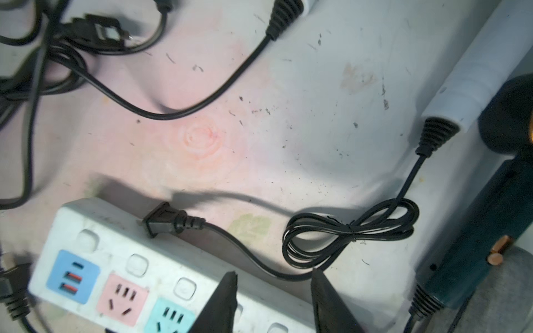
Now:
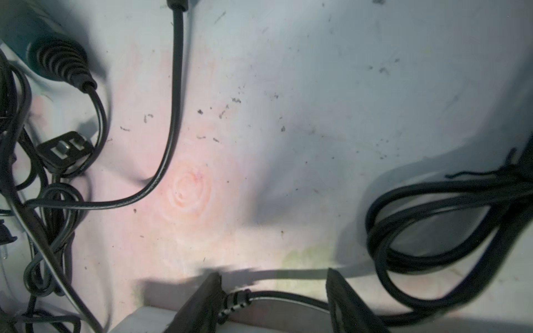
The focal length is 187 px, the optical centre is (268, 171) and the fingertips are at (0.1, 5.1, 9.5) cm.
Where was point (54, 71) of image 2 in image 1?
out of view
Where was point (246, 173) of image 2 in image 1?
[248, 155]
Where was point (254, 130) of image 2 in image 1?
[268, 135]
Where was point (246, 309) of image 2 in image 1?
[196, 233]
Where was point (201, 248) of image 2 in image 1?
[185, 181]
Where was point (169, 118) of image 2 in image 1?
[218, 85]
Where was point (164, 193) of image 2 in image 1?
[177, 127]
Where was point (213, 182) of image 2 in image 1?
[222, 146]
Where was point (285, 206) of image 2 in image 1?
[260, 187]
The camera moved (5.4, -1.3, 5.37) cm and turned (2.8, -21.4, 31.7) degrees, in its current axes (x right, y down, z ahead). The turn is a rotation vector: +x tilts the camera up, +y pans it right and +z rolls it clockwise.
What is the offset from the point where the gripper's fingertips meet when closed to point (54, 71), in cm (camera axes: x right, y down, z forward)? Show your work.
Same point in image 1: out of view, so can't triangulate
Depth ≈ 12.5 cm
Right of the camera ≈ -14.3 cm
Down from the camera ≈ -6.3 cm
Offset = (right, down, depth) − fingertips = (-14.3, -6.3, 12.5) − (0.1, 5.1, 9.5) = (-14.4, -11.4, 3.0) cm
Between the fingers? no
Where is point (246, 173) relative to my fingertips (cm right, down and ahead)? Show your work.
Same point in image 1: (248, 155)
Lens distortion: small
Without the rotation = (248, 155) rotated by (-2.8, 21.4, -31.7) degrees = (312, 157)
Parallax in x = 312 − 246 = 66 px
Pixels from centre = 312 − 268 = 44 px
Depth = (focal length × move right − pixels from centre × move ahead) ÷ parallax = (187 × 5.4 − 44 × 5.37) ÷ 66 = (1009.8 − 236.28) ÷ 66 = 773.52 ÷ 66 = 11.7 cm
Right of the camera = (x − centre x) × depth ÷ focal length = (246 − 268) × 11.7 ÷ 187 = -1.4 cm
Down from the camera = (y − centre y) × depth ÷ focal length = (173 − 171) × 11.7 ÷ 187 = 0.1 cm
Offset = (right, down, depth) − fingertips = (-1.4, 0.1, 11.7) − (0.1, 5.1, 9.5) = (-1.5, -5.0, 2.2) cm
Between the fingers? no
